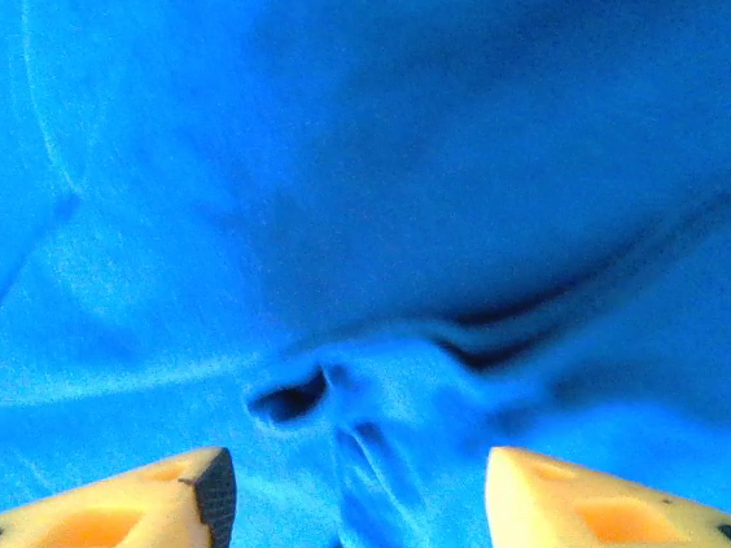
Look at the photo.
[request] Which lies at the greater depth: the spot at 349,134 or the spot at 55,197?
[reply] The spot at 55,197
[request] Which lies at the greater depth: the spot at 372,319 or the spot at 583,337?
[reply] The spot at 372,319
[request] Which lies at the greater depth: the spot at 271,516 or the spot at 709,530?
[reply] The spot at 271,516
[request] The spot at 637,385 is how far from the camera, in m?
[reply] 0.104 meters
